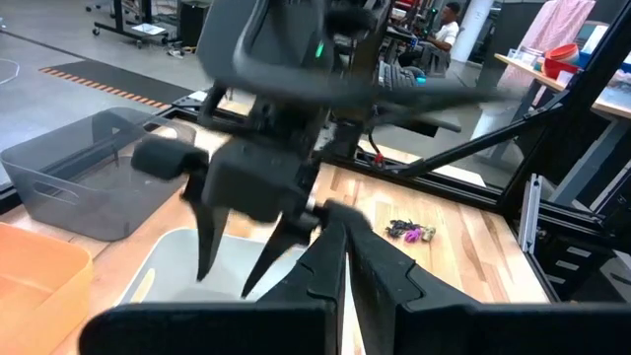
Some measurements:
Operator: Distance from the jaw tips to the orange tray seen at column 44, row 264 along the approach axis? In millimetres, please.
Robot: roughly 155 millimetres
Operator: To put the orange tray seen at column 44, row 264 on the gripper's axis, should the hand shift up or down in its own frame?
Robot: down
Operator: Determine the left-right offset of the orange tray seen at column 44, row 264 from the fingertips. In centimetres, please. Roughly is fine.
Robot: left: 27 centimetres
